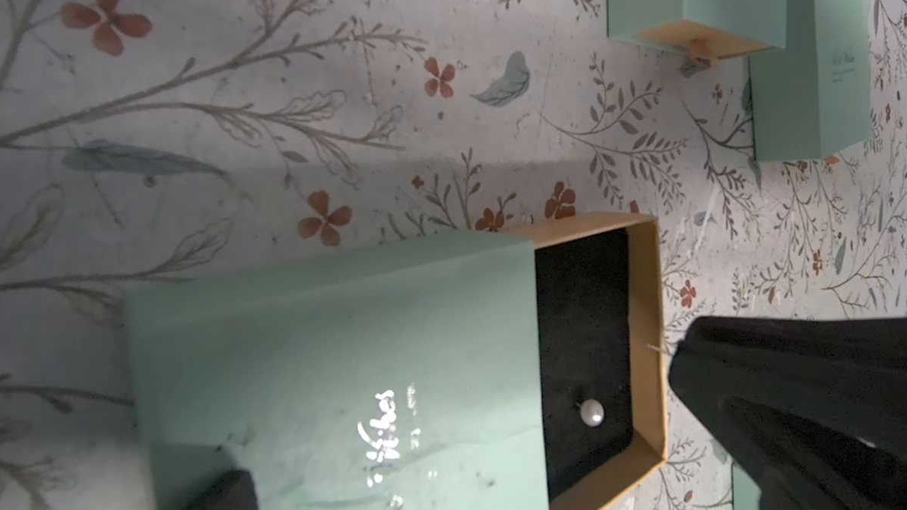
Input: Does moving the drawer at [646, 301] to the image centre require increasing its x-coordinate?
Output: no
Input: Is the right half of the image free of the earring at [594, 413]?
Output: no
